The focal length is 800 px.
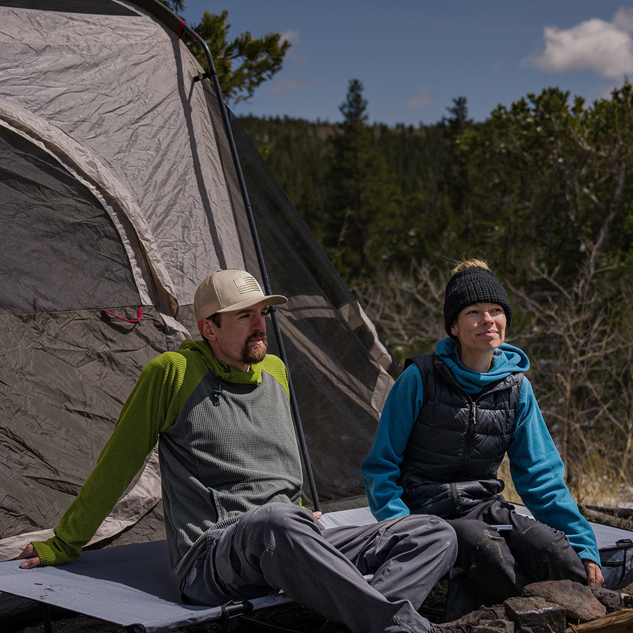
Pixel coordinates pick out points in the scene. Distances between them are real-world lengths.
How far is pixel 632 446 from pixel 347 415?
3.20 meters

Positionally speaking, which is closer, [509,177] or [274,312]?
[274,312]

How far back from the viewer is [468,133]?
12.9 meters

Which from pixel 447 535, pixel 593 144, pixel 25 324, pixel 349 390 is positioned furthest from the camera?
pixel 593 144

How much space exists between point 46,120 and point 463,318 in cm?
195

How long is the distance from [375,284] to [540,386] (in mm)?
7281

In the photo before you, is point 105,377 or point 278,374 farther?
point 105,377

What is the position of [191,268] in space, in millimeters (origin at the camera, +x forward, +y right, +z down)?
(3557, -558, -217)

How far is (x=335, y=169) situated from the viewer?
33.5m

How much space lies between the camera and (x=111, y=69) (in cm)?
360

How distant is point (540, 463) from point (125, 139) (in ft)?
7.32

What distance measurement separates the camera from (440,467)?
2642 mm

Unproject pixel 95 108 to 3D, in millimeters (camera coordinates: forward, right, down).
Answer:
(3489, -972, -913)

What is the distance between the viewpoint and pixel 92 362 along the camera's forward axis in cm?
320

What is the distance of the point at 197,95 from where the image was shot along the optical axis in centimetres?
383

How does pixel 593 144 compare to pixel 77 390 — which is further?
pixel 593 144

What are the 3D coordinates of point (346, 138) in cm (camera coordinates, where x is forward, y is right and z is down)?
(3398, 129, -764)

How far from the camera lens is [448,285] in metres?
2.72

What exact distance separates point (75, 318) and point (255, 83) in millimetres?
5138

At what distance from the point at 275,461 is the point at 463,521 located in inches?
24.2

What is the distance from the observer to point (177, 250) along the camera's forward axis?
3.54 metres

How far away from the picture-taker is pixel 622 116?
1113 cm

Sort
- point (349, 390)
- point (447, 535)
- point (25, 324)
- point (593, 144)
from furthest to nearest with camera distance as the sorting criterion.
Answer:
point (593, 144) > point (349, 390) > point (25, 324) > point (447, 535)
